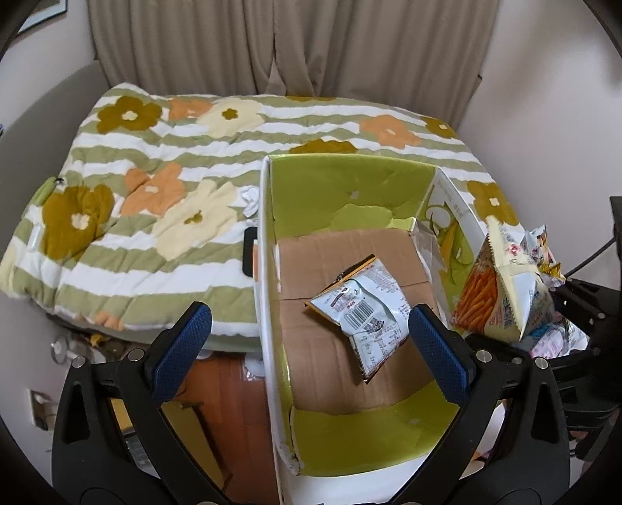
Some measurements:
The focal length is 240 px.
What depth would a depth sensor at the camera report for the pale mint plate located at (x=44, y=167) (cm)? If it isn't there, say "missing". missing
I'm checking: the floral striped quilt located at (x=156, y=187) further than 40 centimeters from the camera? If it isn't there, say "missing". yes
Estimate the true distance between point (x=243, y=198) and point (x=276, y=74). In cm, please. 67.9 centimeters
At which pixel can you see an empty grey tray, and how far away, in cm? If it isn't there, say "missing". missing
